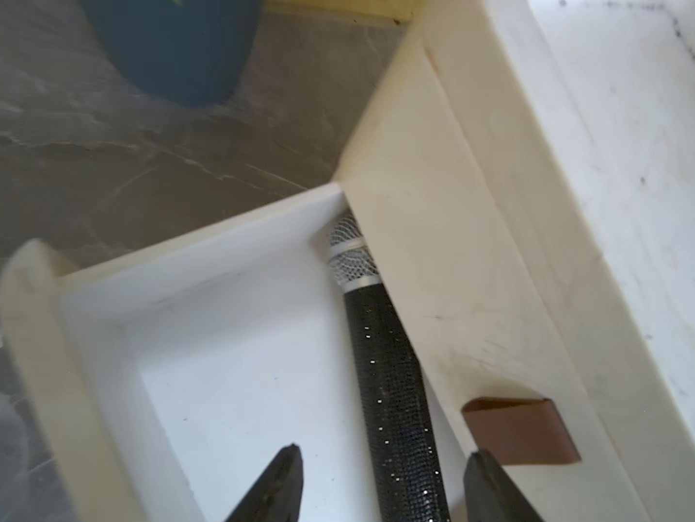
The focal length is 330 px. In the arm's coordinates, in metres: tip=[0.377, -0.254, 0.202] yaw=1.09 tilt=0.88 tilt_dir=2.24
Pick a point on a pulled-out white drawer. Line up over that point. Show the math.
Pulled-out white drawer: at (222, 253)
Spot straight below the gripper: (293, 431)
Offset right in the picture: about -0.050 m
Offset up in the picture: about 0.079 m
Picture right, in the arm's axes = (cos(yaw), sin(yaw)) = (cos(1.09), sin(1.09)) = (0.462, 0.887)
Picture up, in the arm's axes = (-sin(yaw), cos(yaw)) = (-0.887, 0.462)
Move = offset right * picture right + offset up * picture up = -0.050 * (0.462, 0.887) + 0.079 * (-0.887, 0.462) = (-0.093, -0.008) m
Goal = tip + move = (0.377, -0.254) + (-0.093, -0.008) = (0.284, -0.262) m
Distance to move = sqrt((-0.093)^2 + (-0.008)^2) = 0.093 m
Already lined up (within 0.02 m)? 0.093 >= 0.02, so no
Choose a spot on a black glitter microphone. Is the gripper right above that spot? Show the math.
Black glitter microphone: at (389, 394)
Spot straight below the gripper: (293, 431)
Offset right in the picture: about 0.042 m
Offset up in the picture: about 0.020 m
Picture right, in the arm's axes = (cos(yaw), sin(yaw)) = (cos(1.09), sin(1.09)) = (0.462, 0.887)
Picture up, in the arm's axes = (-sin(yaw), cos(yaw)) = (-0.887, 0.462)
Move = offset right * picture right + offset up * picture up = 0.042 * (0.462, 0.887) + 0.020 * (-0.887, 0.462) = (0.002, 0.046) m
Goal = tip + move = (0.377, -0.254) + (0.002, 0.046) = (0.379, -0.208) m
Distance to move = sqrt(0.002^2 + 0.046^2) = 0.046 m
Lined up (within 0.02 m)? 0.046 >= 0.02, so no
